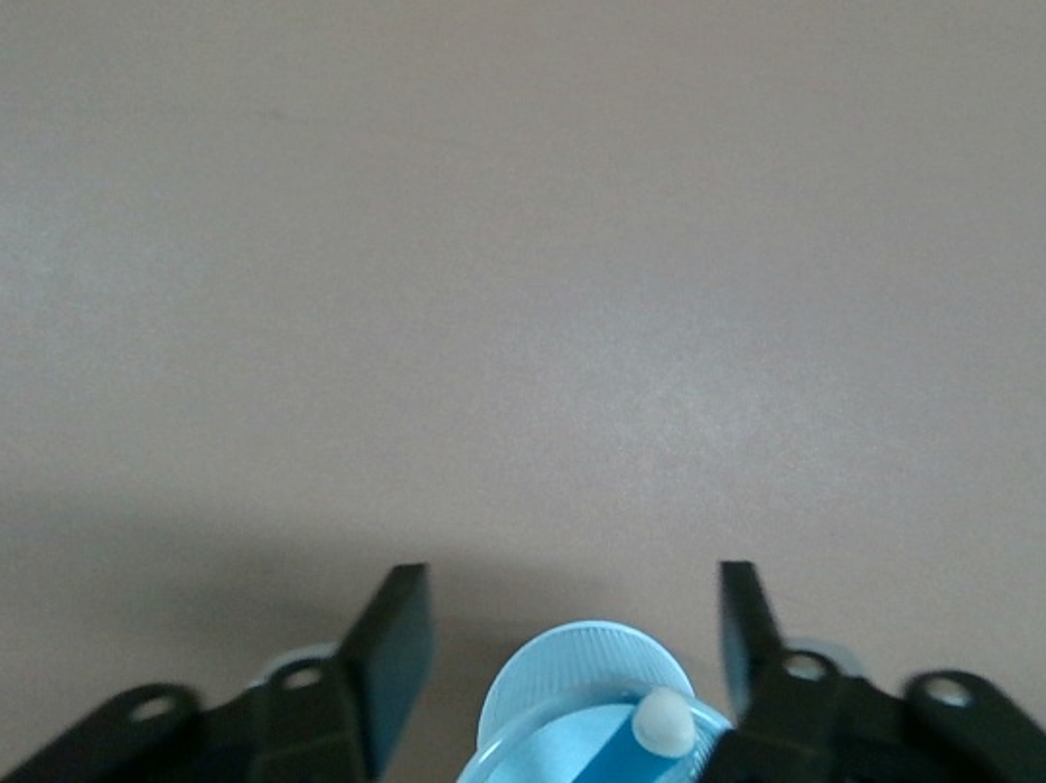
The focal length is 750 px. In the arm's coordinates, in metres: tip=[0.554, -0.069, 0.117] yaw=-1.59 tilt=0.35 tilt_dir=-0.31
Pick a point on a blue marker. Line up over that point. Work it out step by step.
Blue marker: pixel (633, 753)
Going straight down, the gripper lands at: (558, 554)
Offset right in the image ≈ 0.013 m
Offset up in the image ≈ -0.032 m
Image right, in the arm's axes = (cos(yaw), sin(yaw)) = (cos(-1.59), sin(-1.59)) = (-0.019, -1.000)
Image up, in the arm's axes = (-sin(yaw), cos(yaw)) = (1.000, -0.019)
Move = offset right * image right + offset up * image up = 0.013 * (-0.019, -1.000) + (-0.032) * (1.000, -0.019) = (-0.032, -0.012) m
Goal = tip + move = (0.554, -0.069) + (-0.032, -0.012) = (0.522, -0.081) m
Length of the move = sqrt((-0.032)^2 + (-0.012)^2) = 0.034 m
Already lined up (within 0.02 m)? 0.034 >= 0.02, so no
